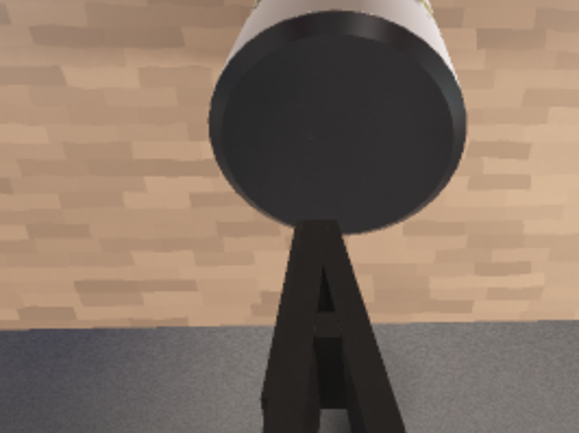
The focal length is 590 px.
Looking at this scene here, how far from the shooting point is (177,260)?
1.122 feet

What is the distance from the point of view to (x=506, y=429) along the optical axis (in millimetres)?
1955

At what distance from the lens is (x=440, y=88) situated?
0.440ft

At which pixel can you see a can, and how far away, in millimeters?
(340, 88), 137 millimeters

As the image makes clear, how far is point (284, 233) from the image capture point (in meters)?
0.325

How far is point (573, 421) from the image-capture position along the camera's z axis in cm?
190.9

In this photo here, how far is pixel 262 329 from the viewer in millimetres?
1747

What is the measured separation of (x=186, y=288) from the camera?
1.163 ft
